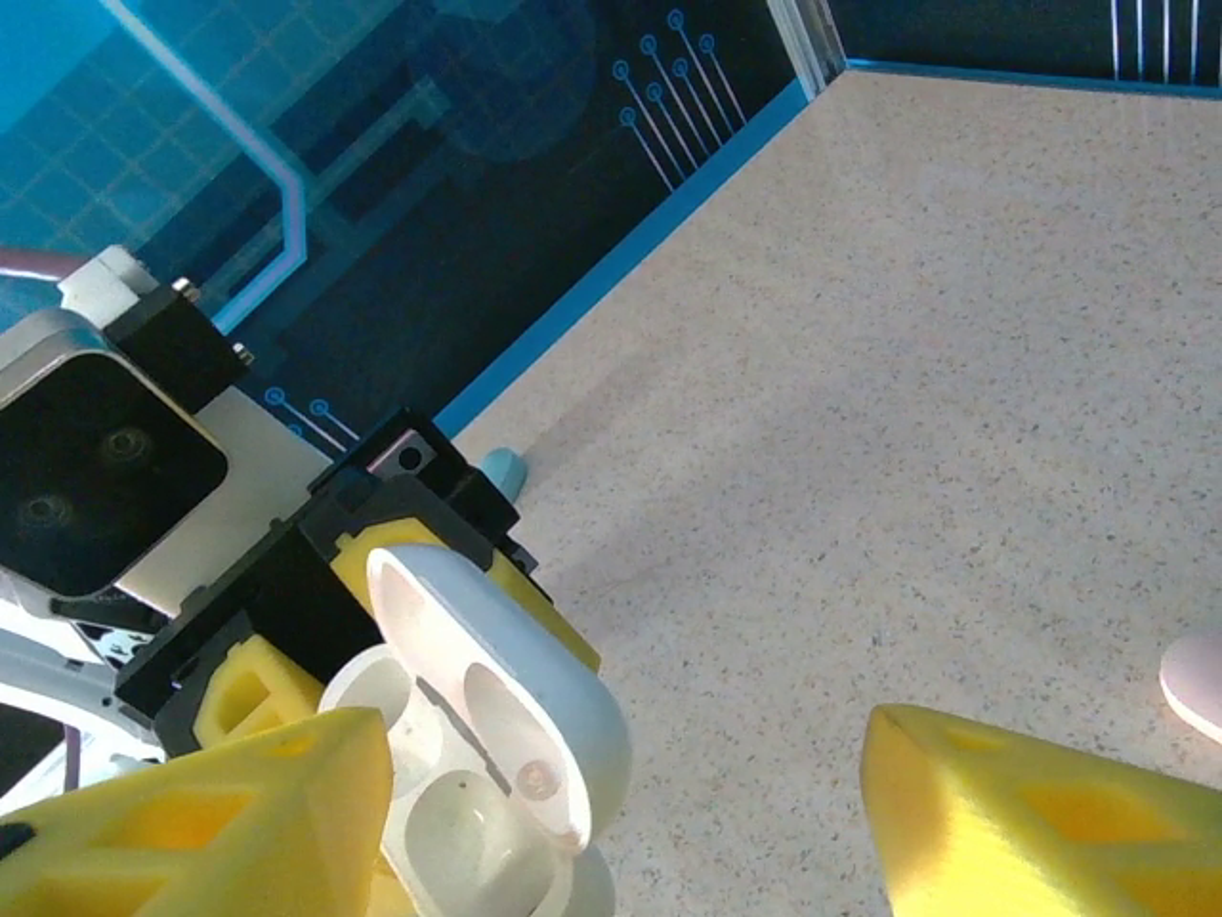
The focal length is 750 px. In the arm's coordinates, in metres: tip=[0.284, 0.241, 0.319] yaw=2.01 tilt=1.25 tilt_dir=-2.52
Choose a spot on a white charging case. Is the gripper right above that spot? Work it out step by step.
White charging case: pixel (510, 749)
Going straight down, the gripper lands at: (624, 743)
Gap right in the image: about -0.021 m
Gap up in the image: about 0.004 m
Image right, in the arm's axes = (cos(yaw), sin(yaw)) = (cos(2.01), sin(2.01)) = (-0.425, 0.905)
Image up, in the arm's axes = (-sin(yaw), cos(yaw)) = (-0.905, -0.425)
Move = gap right * image right + gap up * image up = -0.021 * (-0.425, 0.905) + 0.004 * (-0.905, -0.425) = (0.005, -0.021) m
Target = tip + move = (0.284, 0.241) + (0.005, -0.021) = (0.289, 0.220) m
Length of the move = sqrt(0.005^2 + (-0.021)^2) = 0.022 m
Lined up (within 0.02 m)? 0.022 >= 0.02, so no
